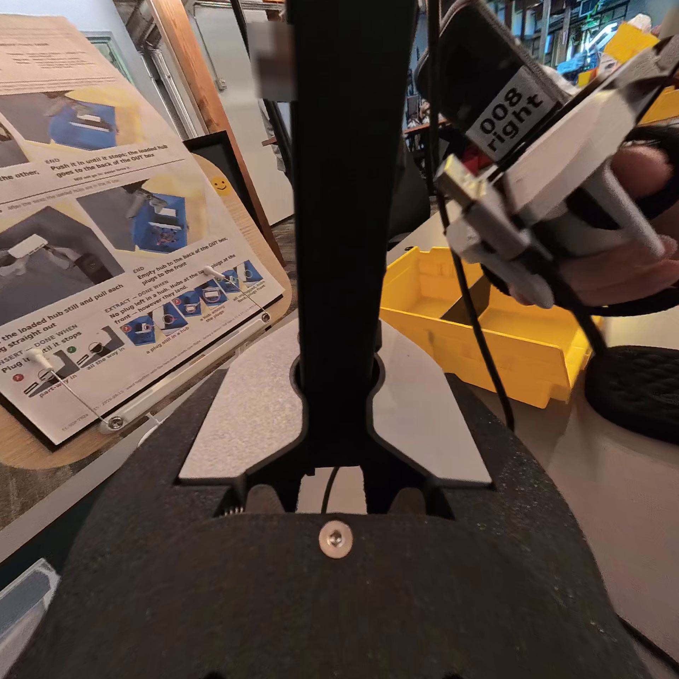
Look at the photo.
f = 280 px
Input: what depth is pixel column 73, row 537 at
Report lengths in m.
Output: 0.343m.
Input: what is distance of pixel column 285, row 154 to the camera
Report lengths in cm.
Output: 82.7cm.
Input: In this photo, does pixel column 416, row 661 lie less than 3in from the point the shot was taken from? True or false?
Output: True.
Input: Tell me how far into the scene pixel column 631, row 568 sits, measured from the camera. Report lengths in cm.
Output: 20.9cm.
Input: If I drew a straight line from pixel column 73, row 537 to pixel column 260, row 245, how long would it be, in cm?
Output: 43.0cm.
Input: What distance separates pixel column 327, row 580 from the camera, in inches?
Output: 1.7in.
